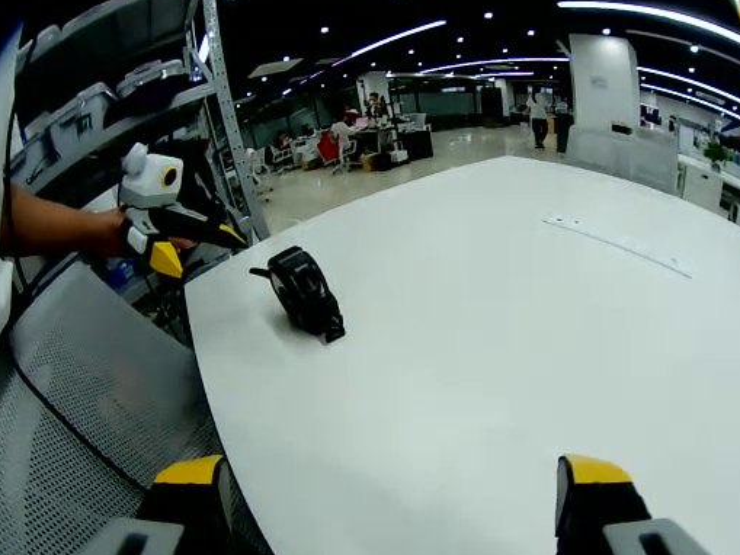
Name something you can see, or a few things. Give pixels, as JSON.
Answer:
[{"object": "grey mesh chair", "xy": [54, 423]}]

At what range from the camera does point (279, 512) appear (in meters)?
0.17

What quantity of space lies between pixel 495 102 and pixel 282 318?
7.20 metres

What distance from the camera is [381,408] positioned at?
234 millimetres

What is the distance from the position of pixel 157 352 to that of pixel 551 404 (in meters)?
0.40

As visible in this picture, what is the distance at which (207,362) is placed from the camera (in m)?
0.33

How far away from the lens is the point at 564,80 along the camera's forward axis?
4190 millimetres

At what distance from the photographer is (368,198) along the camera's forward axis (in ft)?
2.55

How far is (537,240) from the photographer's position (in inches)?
17.01

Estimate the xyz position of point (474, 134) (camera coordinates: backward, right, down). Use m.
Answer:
(-5.376, 1.980, -2.898)

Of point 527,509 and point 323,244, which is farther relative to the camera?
point 323,244

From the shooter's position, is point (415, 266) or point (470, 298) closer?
point (470, 298)

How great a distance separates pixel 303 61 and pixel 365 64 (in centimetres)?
133.7

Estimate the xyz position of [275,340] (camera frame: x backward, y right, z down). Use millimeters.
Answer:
(-344, -112, 72)

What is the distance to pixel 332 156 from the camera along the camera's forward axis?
16.623 feet

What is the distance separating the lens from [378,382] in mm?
260

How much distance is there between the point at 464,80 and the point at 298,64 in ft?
11.38

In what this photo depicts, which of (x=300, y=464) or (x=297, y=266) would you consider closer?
(x=300, y=464)
